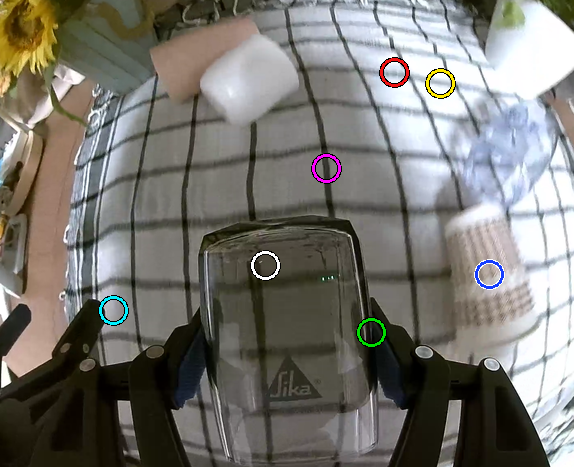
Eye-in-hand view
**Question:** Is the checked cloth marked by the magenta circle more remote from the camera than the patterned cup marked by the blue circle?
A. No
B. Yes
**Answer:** B

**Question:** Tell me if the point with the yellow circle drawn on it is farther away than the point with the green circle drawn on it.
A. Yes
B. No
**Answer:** A

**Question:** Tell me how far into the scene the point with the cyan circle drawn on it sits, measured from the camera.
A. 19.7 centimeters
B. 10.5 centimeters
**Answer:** A

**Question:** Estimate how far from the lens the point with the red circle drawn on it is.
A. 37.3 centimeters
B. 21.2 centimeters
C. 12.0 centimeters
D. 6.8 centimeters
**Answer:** B

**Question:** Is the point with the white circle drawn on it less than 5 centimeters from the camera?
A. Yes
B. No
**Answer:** B

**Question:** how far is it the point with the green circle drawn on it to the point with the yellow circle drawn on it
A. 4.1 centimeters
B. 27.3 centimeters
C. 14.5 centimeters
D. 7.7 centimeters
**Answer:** B

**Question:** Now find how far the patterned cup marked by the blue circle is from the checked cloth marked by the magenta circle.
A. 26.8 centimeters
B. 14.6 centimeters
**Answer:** B

